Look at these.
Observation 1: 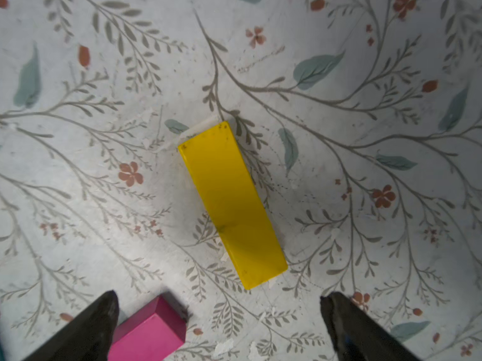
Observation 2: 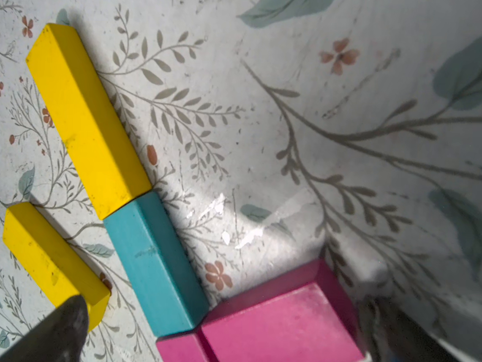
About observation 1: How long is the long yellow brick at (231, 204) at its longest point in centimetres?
8.9 centimetres

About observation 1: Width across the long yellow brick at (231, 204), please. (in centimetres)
2.9 centimetres

